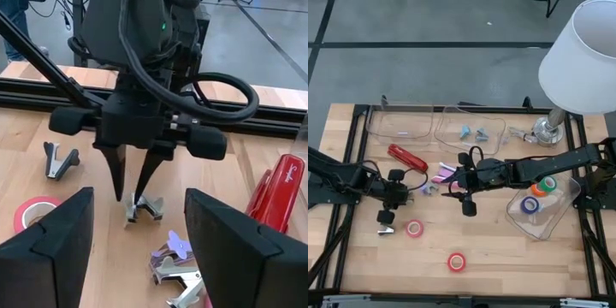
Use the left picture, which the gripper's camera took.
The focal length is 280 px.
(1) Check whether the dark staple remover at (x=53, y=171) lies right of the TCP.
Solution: no
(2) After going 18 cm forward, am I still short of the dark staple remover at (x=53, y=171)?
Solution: yes
